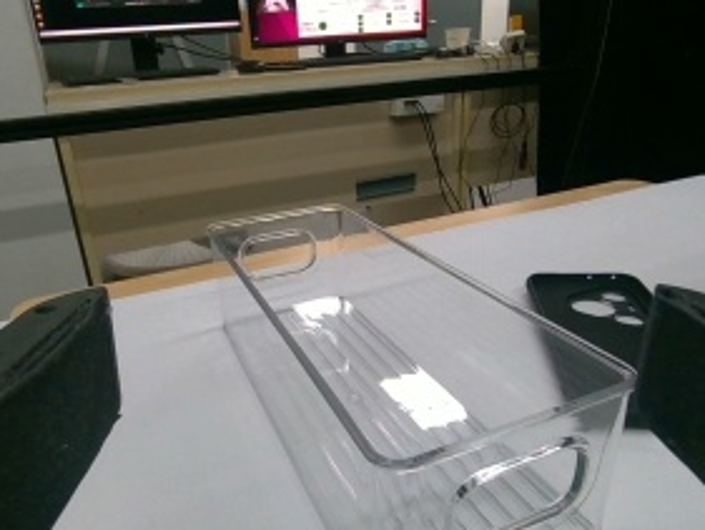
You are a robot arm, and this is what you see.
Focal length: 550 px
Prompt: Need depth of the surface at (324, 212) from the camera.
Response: 14.9 inches

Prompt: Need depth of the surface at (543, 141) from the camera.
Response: 64.3 inches

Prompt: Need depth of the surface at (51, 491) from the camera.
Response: 2.7 inches

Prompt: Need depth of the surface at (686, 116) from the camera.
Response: 59.1 inches

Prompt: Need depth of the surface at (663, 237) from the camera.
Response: 20.5 inches

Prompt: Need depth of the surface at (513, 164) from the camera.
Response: 77.5 inches

